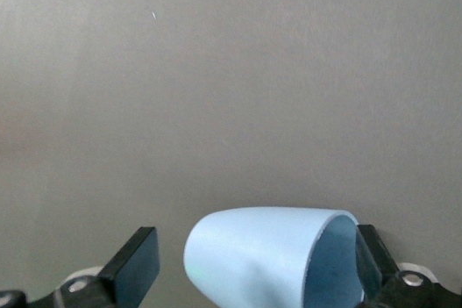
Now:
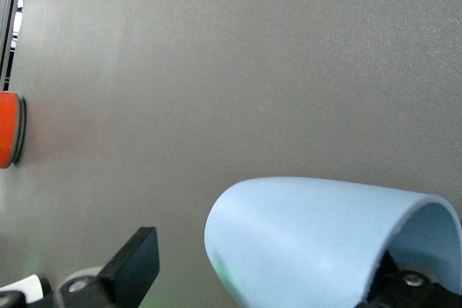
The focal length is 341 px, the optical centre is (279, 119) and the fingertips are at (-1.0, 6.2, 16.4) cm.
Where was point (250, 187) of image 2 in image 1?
[219, 217]
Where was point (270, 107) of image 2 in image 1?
[231, 142]
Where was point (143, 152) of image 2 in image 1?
[104, 167]
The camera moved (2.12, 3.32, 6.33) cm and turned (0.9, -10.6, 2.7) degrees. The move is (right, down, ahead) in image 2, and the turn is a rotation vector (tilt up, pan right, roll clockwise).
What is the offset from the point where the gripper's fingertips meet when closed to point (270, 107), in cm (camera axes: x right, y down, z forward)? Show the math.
Same point in image 1: (231, 142)
Lens distortion: small
With the camera's turn undone = (231, 142) rotated by (-0.9, 10.6, -2.7) degrees = (296, 148)
Parallax in y = 148 - 107 = 41 px
Pixels from centre = 148 - 119 = 29 px
Depth = (focal length · move down - pixels from centre · move ahead) / parallax = (341 · 3.32 - 29 · 6.33) / 41 = (1132.12 - 183.57) / 41 = 948.55 / 41 = 23.1 cm
Right of the camera = (x - centre x) · depth / focal length = (270 - 279) · 23.1 / 341 = -0.6 cm
Down from the camera = (y - centre y) · depth / focal length = (107 - 119) · 23.1 / 341 = -0.8 cm
Offset = (right, down, depth) - fingertips = (-0.6, -0.8, 23.1) - (-1.0, 6.2, 16.4) = (0.4, -7.0, 6.7) cm
Between the fingers? no
